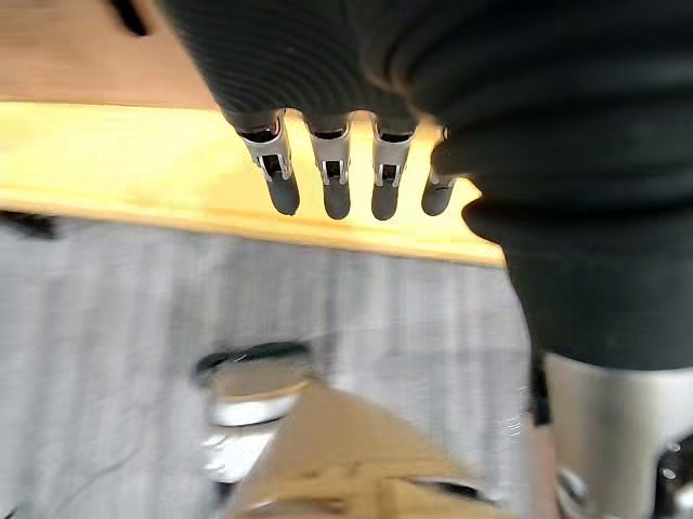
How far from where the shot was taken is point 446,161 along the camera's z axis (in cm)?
6.8

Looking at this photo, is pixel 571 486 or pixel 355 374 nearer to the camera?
pixel 571 486

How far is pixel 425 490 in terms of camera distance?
0.11 m

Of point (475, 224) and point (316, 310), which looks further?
point (316, 310)

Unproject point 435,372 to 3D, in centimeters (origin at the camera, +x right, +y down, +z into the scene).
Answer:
(13.7, 17.9, 56.8)

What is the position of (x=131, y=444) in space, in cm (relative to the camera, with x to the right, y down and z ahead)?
(-32.3, 25.2, 46.7)

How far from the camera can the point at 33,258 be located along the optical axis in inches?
18.98

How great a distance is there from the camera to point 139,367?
0.48 m

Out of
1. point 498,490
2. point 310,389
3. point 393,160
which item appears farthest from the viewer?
point 498,490

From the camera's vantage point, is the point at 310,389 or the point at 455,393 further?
the point at 455,393

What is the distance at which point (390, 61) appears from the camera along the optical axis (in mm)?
56

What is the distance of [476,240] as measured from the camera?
1.340 ft

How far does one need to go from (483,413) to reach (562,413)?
0.58 m

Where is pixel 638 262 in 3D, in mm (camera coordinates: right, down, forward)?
(43, -1, 50)

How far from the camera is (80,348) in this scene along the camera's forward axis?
18.71 inches

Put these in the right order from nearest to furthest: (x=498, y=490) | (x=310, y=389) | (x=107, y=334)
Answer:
(x=310, y=389) < (x=107, y=334) < (x=498, y=490)

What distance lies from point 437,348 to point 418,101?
559 millimetres

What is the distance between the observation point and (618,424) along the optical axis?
0.202 ft

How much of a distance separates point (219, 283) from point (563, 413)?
0.53m

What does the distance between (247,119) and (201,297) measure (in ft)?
1.59

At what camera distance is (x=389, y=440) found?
0.13 metres

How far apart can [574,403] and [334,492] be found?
0.08 m

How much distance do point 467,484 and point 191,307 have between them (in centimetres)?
49.2
